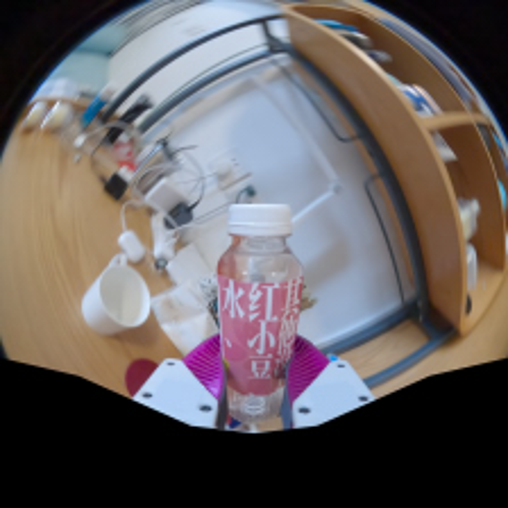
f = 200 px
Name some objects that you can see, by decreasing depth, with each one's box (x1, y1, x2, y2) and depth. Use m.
1. black power adapter: [163, 202, 193, 229], 0.391 m
2. white power adapter: [145, 177, 188, 213], 0.378 m
3. white cable: [132, 145, 195, 195], 0.346 m
4. white power adapter: [118, 231, 145, 263], 0.303 m
5. white mug: [82, 254, 150, 336], 0.231 m
6. dark red round object: [125, 358, 159, 397], 0.221 m

